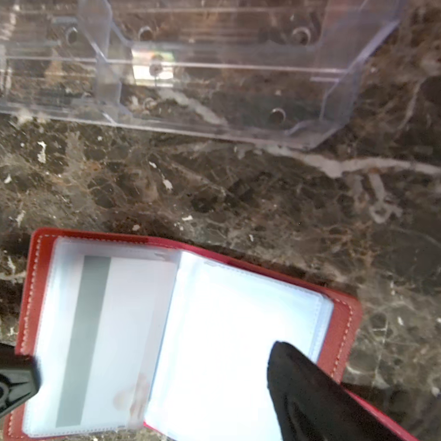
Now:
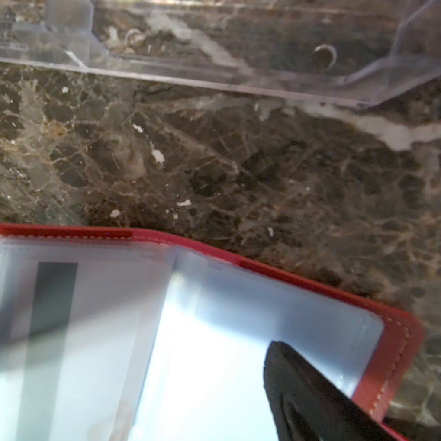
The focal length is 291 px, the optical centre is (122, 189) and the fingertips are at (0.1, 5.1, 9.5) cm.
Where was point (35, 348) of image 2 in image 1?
[78, 325]
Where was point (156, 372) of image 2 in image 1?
[168, 349]
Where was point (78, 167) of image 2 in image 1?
[108, 193]
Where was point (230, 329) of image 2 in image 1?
[224, 311]
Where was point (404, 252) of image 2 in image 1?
[347, 250]
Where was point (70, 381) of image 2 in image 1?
[101, 355]
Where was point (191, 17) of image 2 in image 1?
[188, 91]
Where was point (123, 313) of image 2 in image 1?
[142, 301]
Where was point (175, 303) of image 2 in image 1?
[182, 293]
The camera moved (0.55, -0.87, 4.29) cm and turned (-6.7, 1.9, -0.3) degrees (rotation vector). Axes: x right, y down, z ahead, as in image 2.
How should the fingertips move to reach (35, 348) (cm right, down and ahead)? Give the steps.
Match in image 1: (78, 325)
Lens distortion: small
Corrected for the turn = (78, 325) rotated by (6.7, -1.9, 0.3) degrees = (70, 286)
Shift in y = 286 - 348 = -62 px
Pixels from centre = 286 - 189 = 97 px
Depth = (focal length * move down - pixels from centre * move ahead) / shift = (291 * (-0.87) - 97 * 4.29) / (-62) = (-253.17 - 416.13) / (-62) = -669.3 / (-62) = 10.8 cm
Right of the camera ~ -3.2 cm
Down from the camera ~ 5.5 cm
From the fingertips = (right, down, depth) - fingertips = (-3.2, 5.5, 10.8) - (0.1, 5.1, 9.5) = (-3.3, 0.4, 1.3) cm
Between the fingers? maybe
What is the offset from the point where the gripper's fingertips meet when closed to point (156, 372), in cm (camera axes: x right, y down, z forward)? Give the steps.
Match in image 1: (168, 349)
Lens distortion: small
Corrected for the turn = (168, 349) rotated by (6.7, -1.9, 0.3) degrees = (155, 307)
Shift in y = 307 - 372 = -65 px
Pixels from centre = 307 - 189 = 118 px
Depth = (focal length * move down - pixels from centre * move ahead) / shift = (291 * (-0.87) - 118 * 4.29) / (-65) = (-253.17 - 506.22) / (-65) = -759.39 / (-65) = 11.7 cm
Right of the camera ~ 1.4 cm
Down from the camera ~ 6.8 cm
From the fingertips = (right, down, depth) - fingertips = (1.4, 6.8, 11.7) - (0.1, 5.1, 9.5) = (1.3, 1.7, 2.2) cm
Between the fingers? no
